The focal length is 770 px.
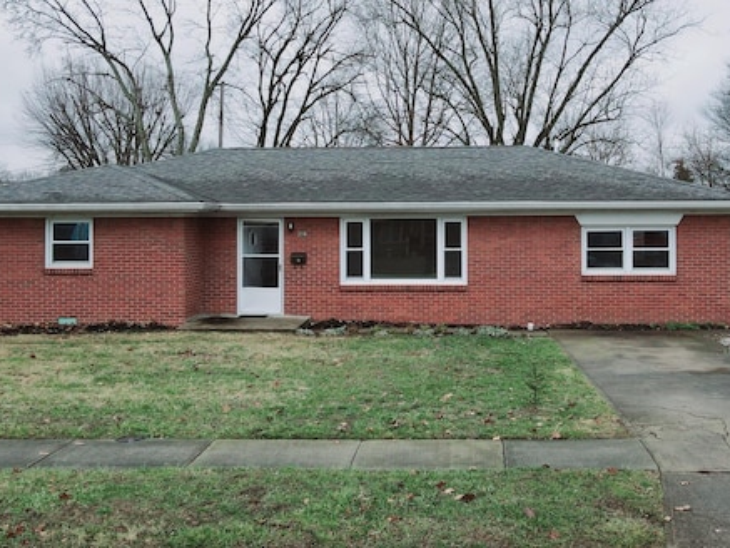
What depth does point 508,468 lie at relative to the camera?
5.84 metres

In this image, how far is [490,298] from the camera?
1525cm

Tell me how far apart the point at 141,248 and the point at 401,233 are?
5.14m

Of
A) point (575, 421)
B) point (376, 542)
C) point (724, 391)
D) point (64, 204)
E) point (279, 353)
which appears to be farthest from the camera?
point (64, 204)

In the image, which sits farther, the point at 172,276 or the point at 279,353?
the point at 172,276

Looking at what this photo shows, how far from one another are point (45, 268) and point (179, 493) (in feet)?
37.0

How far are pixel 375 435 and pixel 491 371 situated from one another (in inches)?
139

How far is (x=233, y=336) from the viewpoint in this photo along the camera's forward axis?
13793 millimetres

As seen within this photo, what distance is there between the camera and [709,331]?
14315 millimetres

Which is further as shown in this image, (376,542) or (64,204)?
(64,204)

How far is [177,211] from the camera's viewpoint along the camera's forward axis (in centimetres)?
1455

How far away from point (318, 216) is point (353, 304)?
1.94 meters

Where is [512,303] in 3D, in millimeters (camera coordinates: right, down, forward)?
(2940, 584, 15233)

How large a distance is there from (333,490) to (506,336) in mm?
8919

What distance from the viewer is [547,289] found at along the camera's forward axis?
1512 cm

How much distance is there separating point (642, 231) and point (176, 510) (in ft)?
40.2

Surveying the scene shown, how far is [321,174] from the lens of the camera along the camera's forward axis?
1734 centimetres

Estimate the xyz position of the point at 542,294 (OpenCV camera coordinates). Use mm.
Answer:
(3522, 415, 15141)

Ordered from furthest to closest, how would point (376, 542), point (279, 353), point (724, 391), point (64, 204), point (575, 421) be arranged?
point (64, 204) > point (279, 353) > point (724, 391) > point (575, 421) > point (376, 542)

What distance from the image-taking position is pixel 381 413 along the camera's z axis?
7690 mm

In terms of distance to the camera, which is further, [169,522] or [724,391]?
[724,391]

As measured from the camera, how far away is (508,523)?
4711mm

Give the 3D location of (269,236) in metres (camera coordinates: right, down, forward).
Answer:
(-1.99, -0.79, 16.08)
